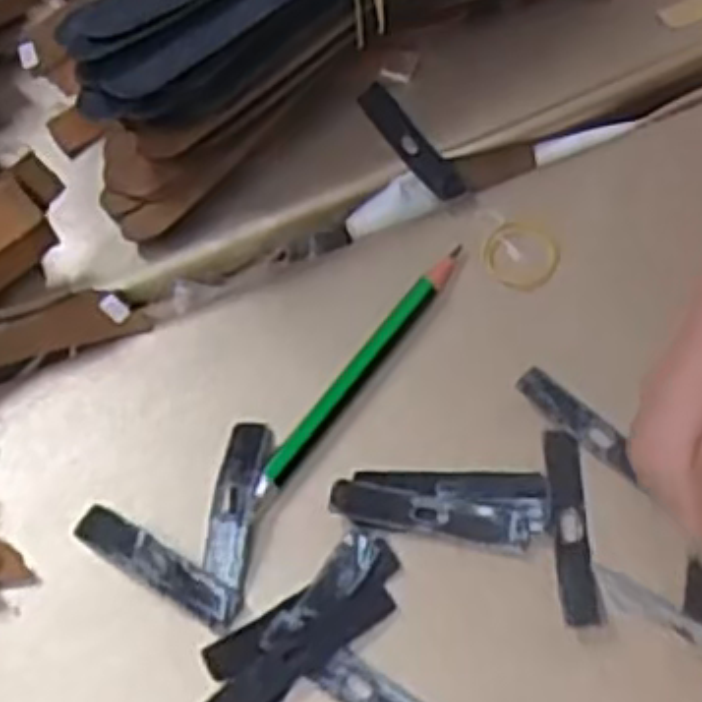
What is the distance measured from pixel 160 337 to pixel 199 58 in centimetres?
8.5

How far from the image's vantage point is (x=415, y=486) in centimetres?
32.6

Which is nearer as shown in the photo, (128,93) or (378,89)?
(128,93)

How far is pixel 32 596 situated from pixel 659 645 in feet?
0.533

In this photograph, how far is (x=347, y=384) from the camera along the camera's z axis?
33.9cm

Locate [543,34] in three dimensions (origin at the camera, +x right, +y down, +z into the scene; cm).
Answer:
(6.8, -11.2, 39.5)

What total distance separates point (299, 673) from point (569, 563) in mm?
73

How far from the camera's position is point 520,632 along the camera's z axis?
307 mm

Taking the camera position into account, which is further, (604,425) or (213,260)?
(213,260)

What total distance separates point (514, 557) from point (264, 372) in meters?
0.090

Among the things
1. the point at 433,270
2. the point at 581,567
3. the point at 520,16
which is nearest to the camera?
the point at 581,567

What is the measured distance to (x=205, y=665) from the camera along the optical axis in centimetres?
31.0

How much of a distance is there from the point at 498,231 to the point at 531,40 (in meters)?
0.082

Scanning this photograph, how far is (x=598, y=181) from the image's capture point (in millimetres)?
367

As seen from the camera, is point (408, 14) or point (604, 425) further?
point (408, 14)

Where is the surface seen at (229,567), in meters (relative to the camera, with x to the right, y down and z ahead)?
(-0.031, 0.055, 0.319)

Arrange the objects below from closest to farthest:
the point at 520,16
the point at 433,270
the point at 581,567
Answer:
1. the point at 581,567
2. the point at 433,270
3. the point at 520,16

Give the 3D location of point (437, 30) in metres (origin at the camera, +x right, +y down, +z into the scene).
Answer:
(0.030, -0.112, 0.392)

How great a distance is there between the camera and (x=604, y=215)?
35.9 centimetres

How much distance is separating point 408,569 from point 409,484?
0.075ft

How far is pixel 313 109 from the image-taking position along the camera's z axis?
0.386 metres

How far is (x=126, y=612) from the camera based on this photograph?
0.319m

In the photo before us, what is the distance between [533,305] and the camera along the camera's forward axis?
0.349 m
